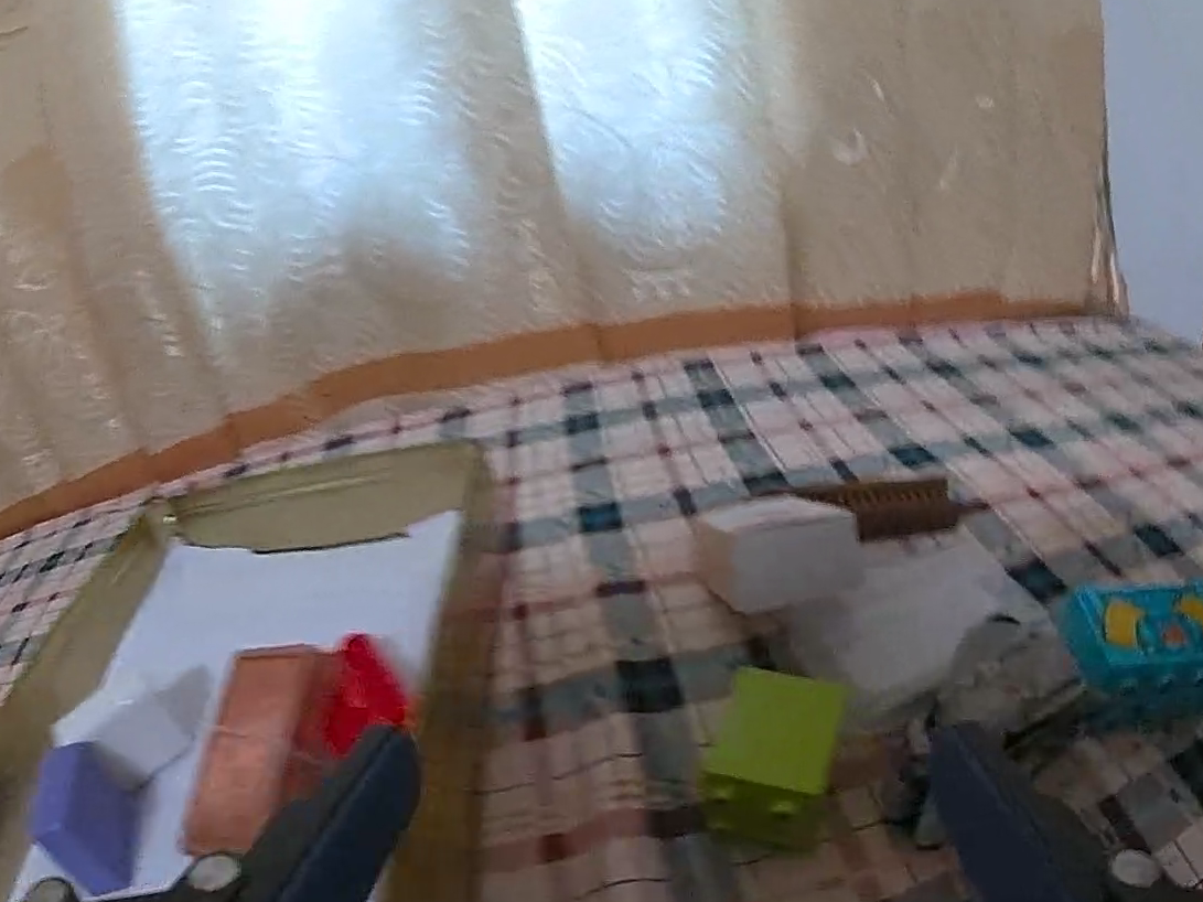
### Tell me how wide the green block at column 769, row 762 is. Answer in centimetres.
3.0 cm

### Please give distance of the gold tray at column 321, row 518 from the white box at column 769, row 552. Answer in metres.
0.224 m

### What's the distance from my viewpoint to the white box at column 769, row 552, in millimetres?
199 mm

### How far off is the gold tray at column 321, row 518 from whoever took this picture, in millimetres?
298 mm

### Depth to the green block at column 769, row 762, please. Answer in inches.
6.4 in

